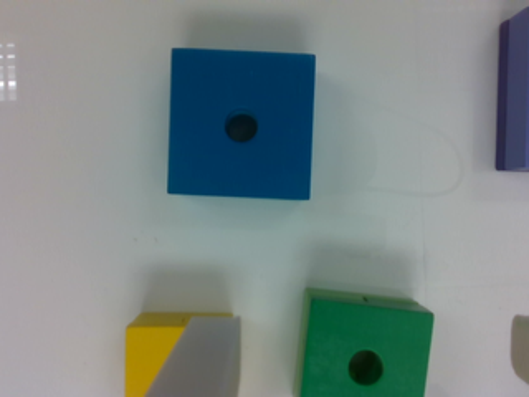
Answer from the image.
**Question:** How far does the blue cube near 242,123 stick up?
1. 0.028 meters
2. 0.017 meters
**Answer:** 1

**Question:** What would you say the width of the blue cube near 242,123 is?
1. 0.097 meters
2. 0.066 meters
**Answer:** 2

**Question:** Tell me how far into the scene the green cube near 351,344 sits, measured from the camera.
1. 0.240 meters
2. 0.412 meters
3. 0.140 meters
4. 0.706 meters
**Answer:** 1

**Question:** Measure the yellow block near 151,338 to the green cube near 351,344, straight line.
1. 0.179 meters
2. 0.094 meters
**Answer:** 2

